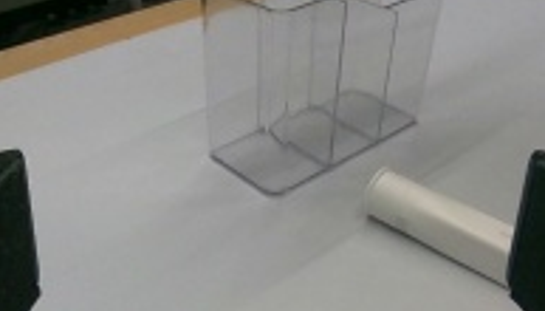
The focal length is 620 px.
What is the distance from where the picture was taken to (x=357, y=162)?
36.2 centimetres

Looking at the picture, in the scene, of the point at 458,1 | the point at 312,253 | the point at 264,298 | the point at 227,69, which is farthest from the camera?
the point at 458,1

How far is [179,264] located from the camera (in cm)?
28.7

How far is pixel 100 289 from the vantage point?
27.1cm

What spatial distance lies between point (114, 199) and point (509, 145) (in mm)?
235

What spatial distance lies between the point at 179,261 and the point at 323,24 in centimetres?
13.0

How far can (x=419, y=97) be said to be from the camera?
1.275 ft

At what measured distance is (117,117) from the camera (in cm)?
40.2

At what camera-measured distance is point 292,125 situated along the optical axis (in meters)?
0.313

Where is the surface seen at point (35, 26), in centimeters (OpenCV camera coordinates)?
(-84.3, -45.4, 216.9)

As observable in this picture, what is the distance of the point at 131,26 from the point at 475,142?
13.55 inches

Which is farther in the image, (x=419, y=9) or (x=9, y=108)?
(x=9, y=108)

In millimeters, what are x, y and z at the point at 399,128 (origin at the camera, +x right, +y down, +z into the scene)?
(77, -16, 387)

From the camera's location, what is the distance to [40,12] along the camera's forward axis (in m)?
2.164

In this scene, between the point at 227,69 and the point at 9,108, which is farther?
the point at 9,108

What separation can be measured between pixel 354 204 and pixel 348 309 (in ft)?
0.245

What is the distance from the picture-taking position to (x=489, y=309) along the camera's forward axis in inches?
10.49
